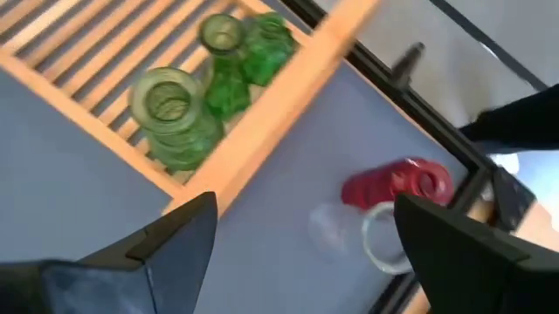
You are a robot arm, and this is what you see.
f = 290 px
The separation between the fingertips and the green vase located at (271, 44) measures 9.5 inches.
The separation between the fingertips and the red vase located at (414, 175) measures 5.6 inches.
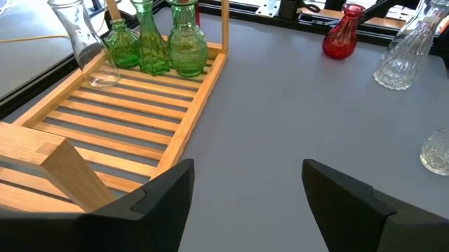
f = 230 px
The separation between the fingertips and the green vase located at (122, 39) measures 16.5 inches.
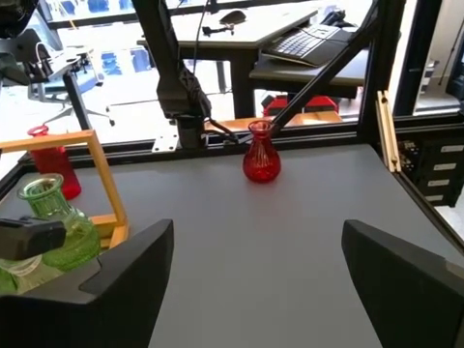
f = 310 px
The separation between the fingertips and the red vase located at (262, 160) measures 17.3 inches.
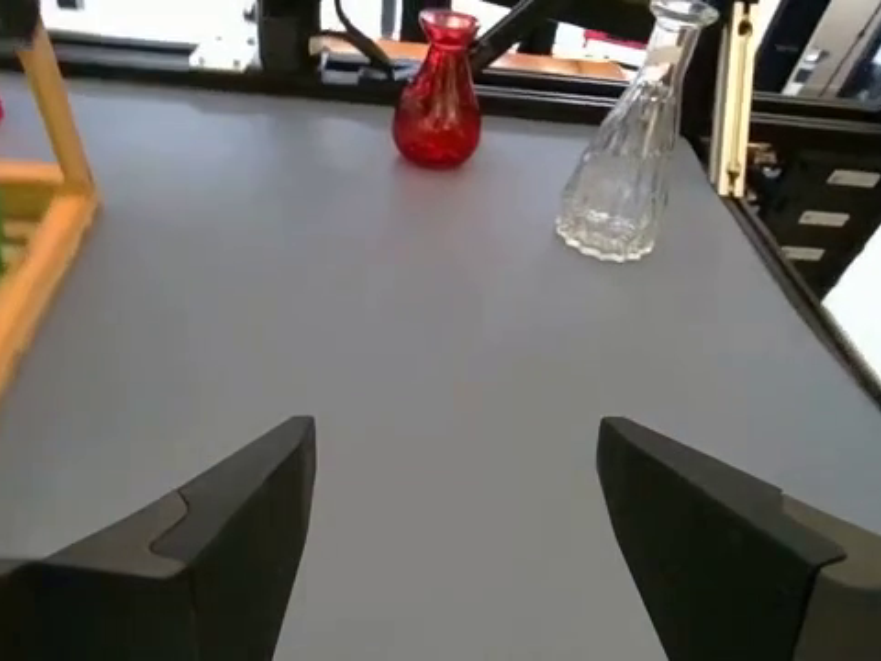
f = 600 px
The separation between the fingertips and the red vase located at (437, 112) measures 14.7 inches.
